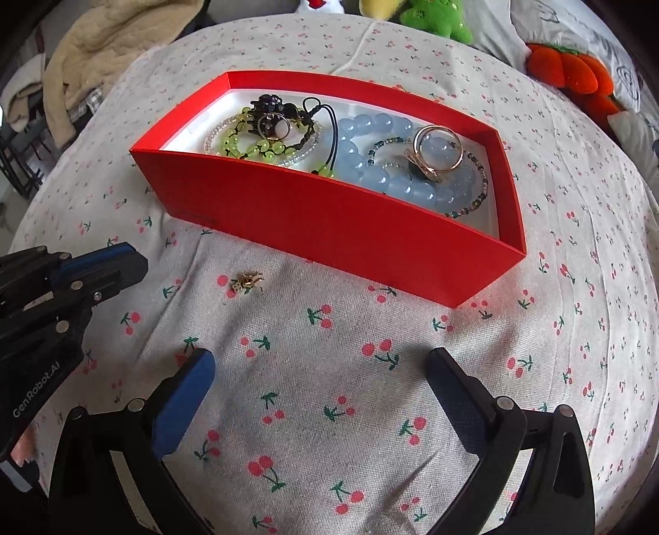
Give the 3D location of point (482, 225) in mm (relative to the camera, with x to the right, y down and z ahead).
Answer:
(67, -22, 89)

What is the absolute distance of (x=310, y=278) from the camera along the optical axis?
12.2 centimetres

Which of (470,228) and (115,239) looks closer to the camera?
(470,228)

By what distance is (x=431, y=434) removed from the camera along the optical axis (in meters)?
0.090

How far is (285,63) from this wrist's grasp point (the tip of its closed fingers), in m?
0.321

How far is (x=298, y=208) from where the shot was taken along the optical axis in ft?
0.303

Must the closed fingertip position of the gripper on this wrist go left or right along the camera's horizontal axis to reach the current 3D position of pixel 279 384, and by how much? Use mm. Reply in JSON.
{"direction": "left", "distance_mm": 20}

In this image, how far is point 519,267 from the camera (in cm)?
12.1

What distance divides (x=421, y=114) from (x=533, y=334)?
14.1cm

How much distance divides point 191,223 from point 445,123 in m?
0.161

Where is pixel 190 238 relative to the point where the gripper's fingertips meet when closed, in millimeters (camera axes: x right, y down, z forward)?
(-77, -59, 0)

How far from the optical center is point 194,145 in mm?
116

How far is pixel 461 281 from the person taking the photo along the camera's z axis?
9.5cm

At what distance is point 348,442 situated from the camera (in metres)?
0.091

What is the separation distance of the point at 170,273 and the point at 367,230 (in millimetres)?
106

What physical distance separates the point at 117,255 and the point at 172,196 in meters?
0.045

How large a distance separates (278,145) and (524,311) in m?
0.157

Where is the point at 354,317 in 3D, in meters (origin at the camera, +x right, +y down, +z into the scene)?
(0.015, 0.018, 0.115)

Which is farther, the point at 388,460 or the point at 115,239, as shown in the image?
the point at 115,239

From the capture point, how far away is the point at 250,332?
0.371 ft

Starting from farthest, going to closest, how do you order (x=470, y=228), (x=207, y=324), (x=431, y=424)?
(x=207, y=324), (x=431, y=424), (x=470, y=228)

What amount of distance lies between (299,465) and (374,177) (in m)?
0.125

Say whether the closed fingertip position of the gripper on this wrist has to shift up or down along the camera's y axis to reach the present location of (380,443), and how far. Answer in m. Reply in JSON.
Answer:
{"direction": "down", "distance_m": 0.035}

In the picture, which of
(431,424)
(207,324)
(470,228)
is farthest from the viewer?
(207,324)

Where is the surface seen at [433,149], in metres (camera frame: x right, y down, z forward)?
(0.059, -0.068, 0.112)

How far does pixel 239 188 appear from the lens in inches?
3.65

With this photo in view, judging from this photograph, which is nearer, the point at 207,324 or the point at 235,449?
the point at 235,449
